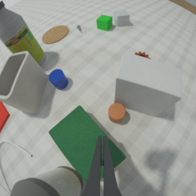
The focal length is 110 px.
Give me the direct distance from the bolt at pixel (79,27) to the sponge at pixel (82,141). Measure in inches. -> Around 11.4 inches
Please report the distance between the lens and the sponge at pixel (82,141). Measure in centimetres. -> Around 14.6 centimetres
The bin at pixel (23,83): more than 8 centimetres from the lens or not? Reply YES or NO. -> YES
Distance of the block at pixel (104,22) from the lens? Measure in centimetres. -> Around 24.7 centimetres
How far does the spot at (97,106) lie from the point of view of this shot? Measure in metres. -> Around 0.198 metres
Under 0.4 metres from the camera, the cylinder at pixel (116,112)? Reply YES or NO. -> YES
